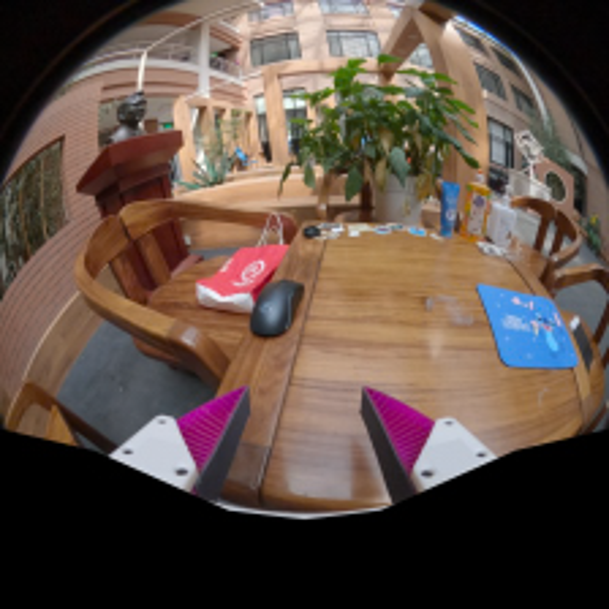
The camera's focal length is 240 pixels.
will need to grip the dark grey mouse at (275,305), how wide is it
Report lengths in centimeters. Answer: approx. 6 cm
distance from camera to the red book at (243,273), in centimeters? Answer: approx. 75 cm
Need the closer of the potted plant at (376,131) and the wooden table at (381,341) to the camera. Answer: the wooden table
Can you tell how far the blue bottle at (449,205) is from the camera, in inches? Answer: approx. 20 in
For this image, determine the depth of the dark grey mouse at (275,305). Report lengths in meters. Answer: approx. 0.34 m
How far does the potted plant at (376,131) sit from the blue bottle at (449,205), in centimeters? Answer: approx. 50 cm
